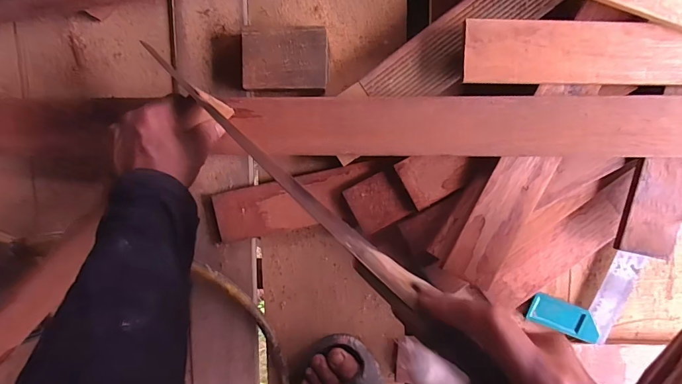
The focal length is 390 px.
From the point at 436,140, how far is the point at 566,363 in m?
0.272

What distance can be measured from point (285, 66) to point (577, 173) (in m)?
0.367

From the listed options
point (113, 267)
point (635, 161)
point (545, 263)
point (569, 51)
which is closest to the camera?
point (113, 267)

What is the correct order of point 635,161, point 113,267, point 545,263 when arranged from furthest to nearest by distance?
1. point 545,263
2. point 635,161
3. point 113,267

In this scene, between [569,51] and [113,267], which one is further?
[569,51]

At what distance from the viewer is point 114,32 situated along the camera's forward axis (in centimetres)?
48.2

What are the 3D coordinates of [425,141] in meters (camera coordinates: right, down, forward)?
(0.097, -0.058, 0.442)

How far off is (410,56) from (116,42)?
36.5 centimetres

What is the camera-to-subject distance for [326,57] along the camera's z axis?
443 mm

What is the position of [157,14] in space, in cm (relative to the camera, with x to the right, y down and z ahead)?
(-22.7, -22.0, 47.9)

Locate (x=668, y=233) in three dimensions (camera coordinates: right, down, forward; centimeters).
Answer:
(38.8, 4.9, 45.7)

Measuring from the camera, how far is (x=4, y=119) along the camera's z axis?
48.2cm

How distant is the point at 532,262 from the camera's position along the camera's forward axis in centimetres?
50.5

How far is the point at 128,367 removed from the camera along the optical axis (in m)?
0.253

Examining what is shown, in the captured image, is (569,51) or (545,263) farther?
(545,263)

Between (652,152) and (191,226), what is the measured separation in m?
0.507

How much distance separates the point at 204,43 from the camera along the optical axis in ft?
1.556

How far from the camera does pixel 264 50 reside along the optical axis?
43.8 centimetres

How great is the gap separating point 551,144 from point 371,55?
237mm

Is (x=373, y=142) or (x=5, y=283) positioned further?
(x=5, y=283)

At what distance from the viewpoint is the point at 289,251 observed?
1.710 feet

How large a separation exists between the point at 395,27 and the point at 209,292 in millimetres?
412

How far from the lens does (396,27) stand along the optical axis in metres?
0.481
